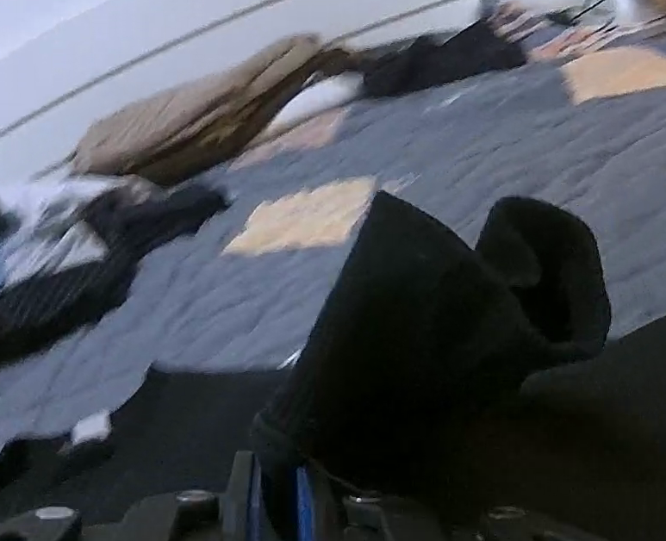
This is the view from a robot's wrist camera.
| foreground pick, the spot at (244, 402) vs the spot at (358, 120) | The spot at (244, 402) |
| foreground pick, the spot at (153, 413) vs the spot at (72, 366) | The spot at (153, 413) |
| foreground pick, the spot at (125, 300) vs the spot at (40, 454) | The spot at (40, 454) |
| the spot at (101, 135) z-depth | 141 cm |
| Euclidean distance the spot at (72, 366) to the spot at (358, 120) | 78 cm |
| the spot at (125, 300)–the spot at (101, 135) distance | 72 cm |
